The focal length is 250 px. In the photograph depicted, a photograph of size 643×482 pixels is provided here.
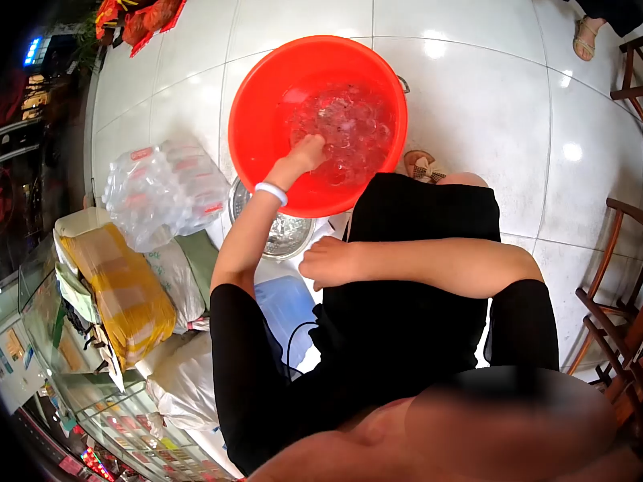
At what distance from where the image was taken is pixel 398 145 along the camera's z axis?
369 millimetres

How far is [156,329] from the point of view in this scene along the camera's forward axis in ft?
2.111

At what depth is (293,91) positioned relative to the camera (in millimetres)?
537

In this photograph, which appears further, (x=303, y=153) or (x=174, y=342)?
(x=174, y=342)

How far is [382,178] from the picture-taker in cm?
33.3

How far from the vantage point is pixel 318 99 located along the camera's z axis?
1.816ft

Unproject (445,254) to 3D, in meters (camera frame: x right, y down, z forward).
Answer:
(0.139, 0.015, 0.252)

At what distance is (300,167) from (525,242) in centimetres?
71.9

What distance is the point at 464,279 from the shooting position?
0.240 meters

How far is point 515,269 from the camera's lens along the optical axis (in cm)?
21.4

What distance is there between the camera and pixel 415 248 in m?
0.268

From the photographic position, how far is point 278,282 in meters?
0.897

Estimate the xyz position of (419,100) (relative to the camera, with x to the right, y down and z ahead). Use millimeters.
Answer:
(297, -441, 635)

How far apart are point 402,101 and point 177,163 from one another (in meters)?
0.761

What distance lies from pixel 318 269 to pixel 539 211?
2.363ft

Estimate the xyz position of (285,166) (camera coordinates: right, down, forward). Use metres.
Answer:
(-0.060, -0.122, 0.391)

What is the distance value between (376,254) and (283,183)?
196 millimetres

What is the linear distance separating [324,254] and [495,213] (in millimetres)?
251

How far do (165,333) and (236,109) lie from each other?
2.519ft
